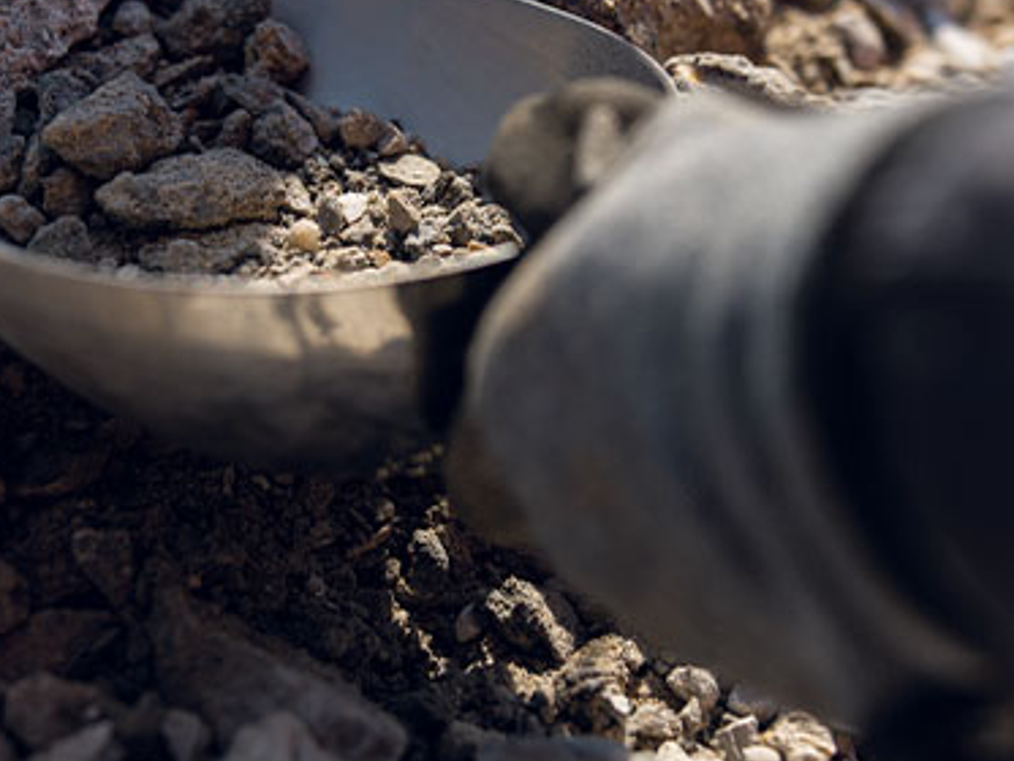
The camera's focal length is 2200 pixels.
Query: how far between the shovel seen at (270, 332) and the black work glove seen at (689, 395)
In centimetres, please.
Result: Roughly 8.3 cm in a straight line.
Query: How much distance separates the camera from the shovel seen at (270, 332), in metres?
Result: About 0.379 m.
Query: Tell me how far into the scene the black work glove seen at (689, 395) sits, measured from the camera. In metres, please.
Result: Roughly 0.330 m.
